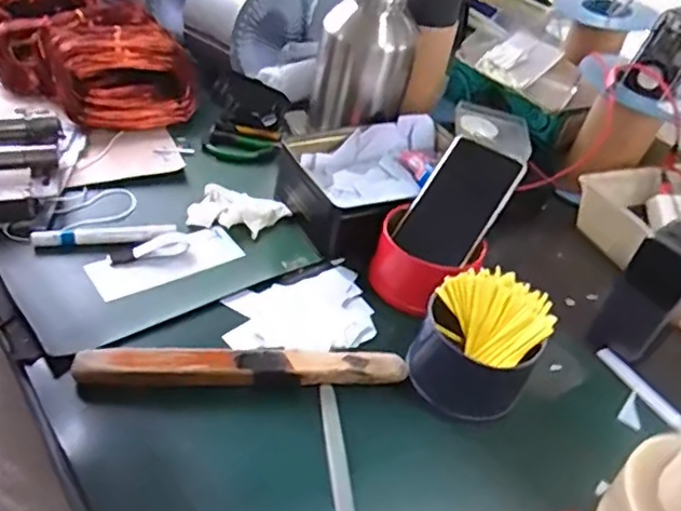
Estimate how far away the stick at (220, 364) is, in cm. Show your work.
Edge pixels: (71, 366), (407, 371)
Physical size ≈ 28.3 cm
Size in the image = sqrt((407 - 71)^2 + (371 - 366)^2) = 336 px
Focal length ≈ 630 px
Distance from the camera = focal length * physical size / size in the image = 630 * 28.3 / 336 = 53.1 cm
